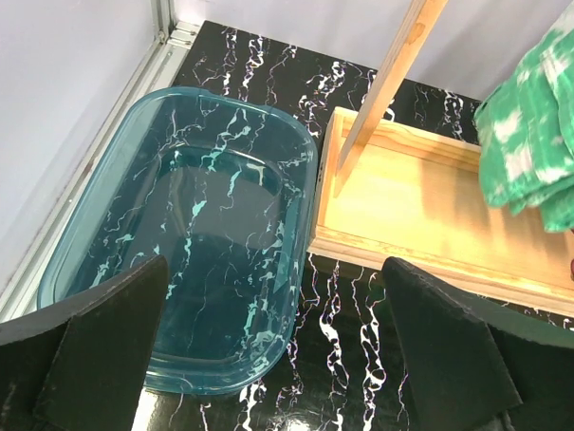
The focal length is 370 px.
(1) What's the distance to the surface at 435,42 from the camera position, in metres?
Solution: 0.667 m, roughly.
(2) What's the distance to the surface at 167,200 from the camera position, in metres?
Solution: 0.508 m, roughly.
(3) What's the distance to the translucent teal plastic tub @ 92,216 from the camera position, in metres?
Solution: 0.431 m, roughly.
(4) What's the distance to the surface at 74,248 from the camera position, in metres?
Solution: 0.394 m, roughly.
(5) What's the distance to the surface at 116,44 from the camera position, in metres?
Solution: 0.573 m, roughly.
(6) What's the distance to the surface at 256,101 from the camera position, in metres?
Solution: 0.633 m, roughly.
